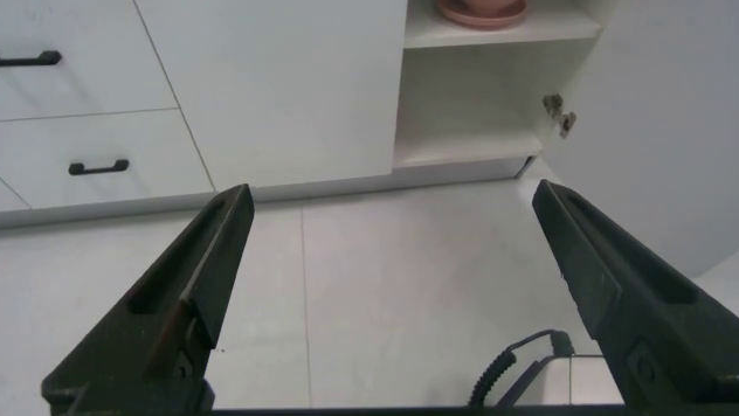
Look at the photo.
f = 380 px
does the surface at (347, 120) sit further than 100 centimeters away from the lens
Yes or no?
no

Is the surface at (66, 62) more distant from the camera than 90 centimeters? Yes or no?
no

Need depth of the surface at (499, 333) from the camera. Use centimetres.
74.7 centimeters

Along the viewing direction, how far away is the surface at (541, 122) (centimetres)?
91.7 centimeters

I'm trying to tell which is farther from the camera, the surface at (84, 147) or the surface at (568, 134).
the surface at (568, 134)

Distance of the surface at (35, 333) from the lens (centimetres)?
72.3 centimeters

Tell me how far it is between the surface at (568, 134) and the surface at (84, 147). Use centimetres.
96.2 centimeters

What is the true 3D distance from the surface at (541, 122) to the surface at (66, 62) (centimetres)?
93.5 centimeters

